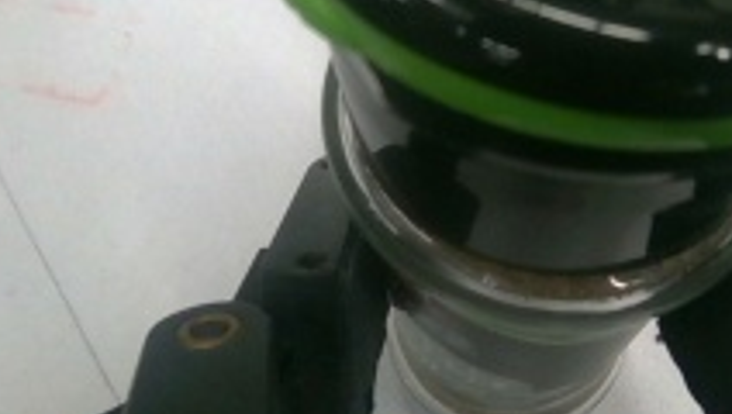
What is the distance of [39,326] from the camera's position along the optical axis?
0.488 feet

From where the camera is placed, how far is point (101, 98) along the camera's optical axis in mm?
169

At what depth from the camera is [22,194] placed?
161 mm

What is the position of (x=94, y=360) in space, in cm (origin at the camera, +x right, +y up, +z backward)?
(-4.9, -2.8, -14.5)

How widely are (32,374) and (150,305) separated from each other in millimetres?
23

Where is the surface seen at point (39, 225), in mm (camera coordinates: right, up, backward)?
(-64, -3, -157)

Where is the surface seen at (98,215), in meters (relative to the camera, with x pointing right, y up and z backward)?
(-0.053, -0.001, -0.157)

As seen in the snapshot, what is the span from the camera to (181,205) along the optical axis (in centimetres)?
15.6

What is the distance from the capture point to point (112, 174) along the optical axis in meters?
0.161

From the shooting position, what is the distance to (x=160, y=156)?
161mm

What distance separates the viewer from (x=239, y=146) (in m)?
0.160

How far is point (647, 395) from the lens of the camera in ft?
0.425

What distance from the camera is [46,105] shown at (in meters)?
0.169
